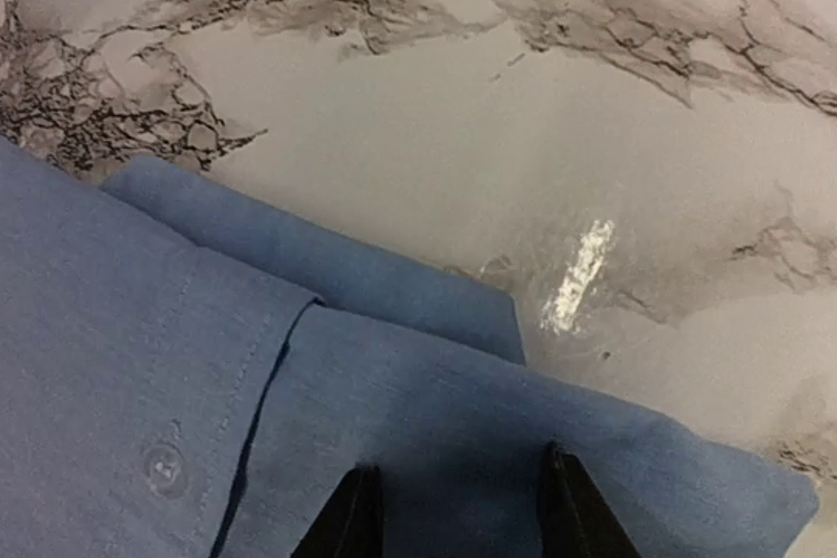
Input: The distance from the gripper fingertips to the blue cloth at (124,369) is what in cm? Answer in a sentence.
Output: From the fingertips, the distance to the blue cloth at (124,369) comes to 7.6 cm.
